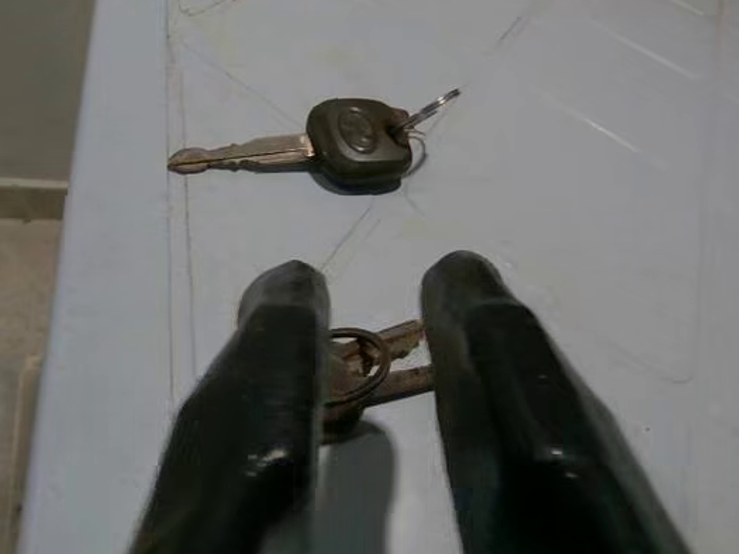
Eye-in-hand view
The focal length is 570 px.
Query: Check if the point at (701,537) is closer to camera than the point at (62,400).
Result: no
Query: Compute the depth of the point at (724,116) in camera coordinates. (in centimetres)
Result: 28.8 cm
Query: hey which is further back, the point at (121,286) or the point at (594,324)
Result: the point at (594,324)
Query: how far away is the point at (59,373) from the camera in this shot
(in centimetres)
Result: 11.9 cm
